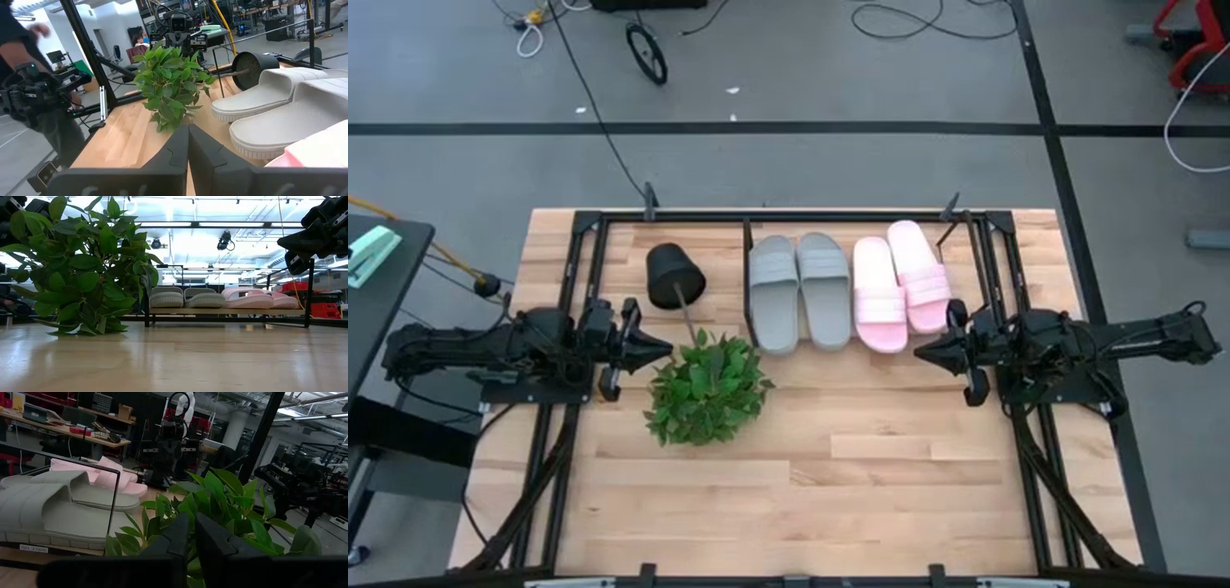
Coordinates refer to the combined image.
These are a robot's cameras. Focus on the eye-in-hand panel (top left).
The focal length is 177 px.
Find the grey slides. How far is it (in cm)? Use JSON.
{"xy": [261, 103], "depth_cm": 32.5}
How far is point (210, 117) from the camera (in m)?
0.47
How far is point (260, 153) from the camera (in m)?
0.23
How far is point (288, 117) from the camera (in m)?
0.27
